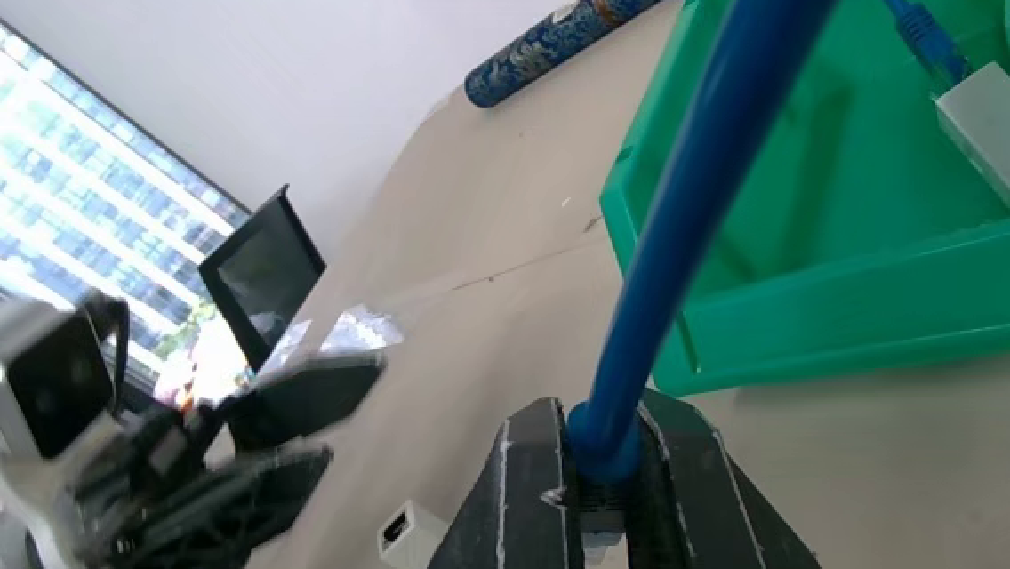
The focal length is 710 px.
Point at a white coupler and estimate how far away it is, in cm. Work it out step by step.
Pixel: (404, 536)
Endpoints: (393, 568), (425, 511)
Span in the image = sqrt((425 - 393)^2 + (568 - 511)^2) = 65 px
Actual span ≈ 2.6 cm
Depth = focal length * actual span / span in the image = 710 * 2.6 / 65 = 28.4 cm
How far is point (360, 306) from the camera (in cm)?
58.0
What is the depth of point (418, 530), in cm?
27.5
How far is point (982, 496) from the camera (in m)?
0.15
